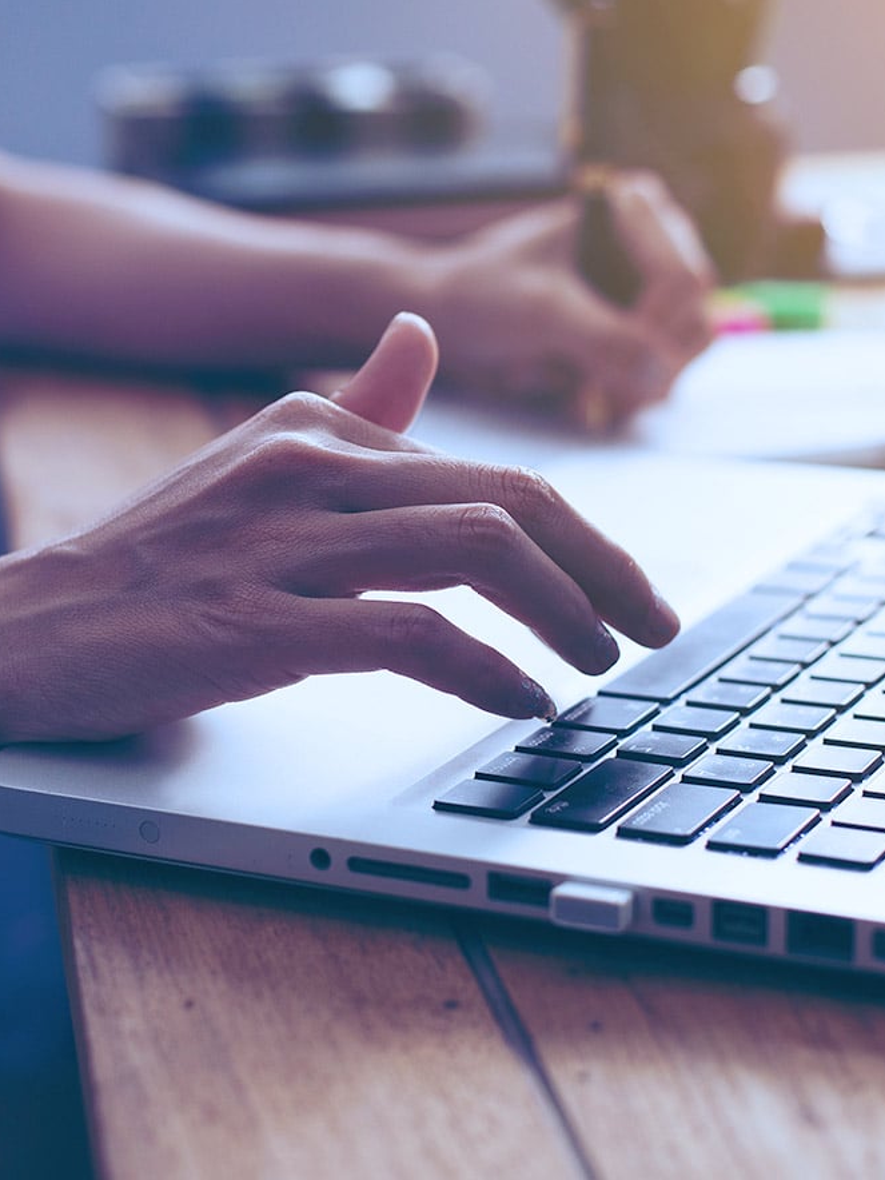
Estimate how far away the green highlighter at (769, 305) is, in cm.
100.2
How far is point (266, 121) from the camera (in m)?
1.395
